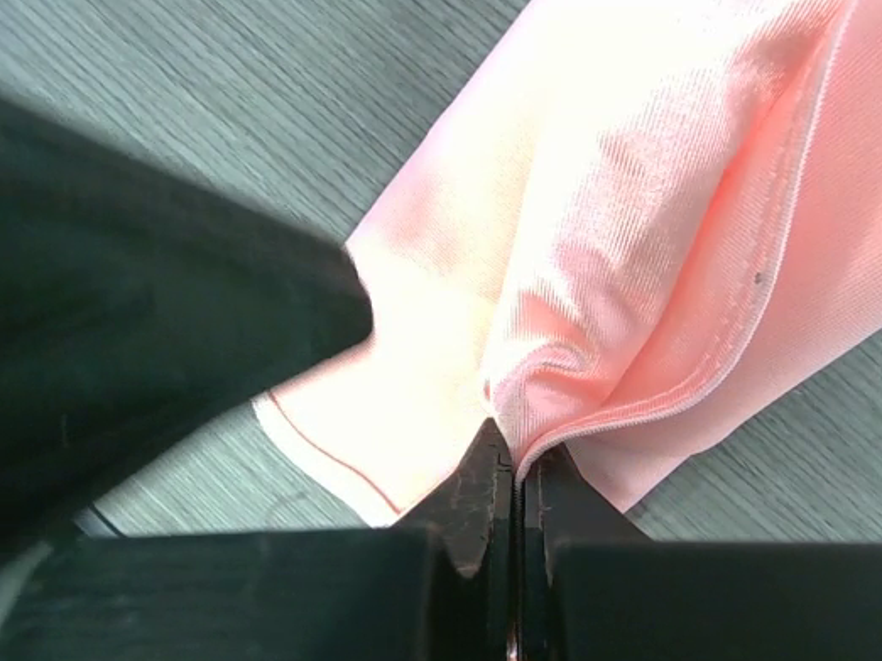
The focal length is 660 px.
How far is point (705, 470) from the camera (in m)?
0.143
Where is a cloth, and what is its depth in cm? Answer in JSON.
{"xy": [712, 164], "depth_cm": 11.1}
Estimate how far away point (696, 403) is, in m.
0.125
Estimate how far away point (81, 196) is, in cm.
6.9
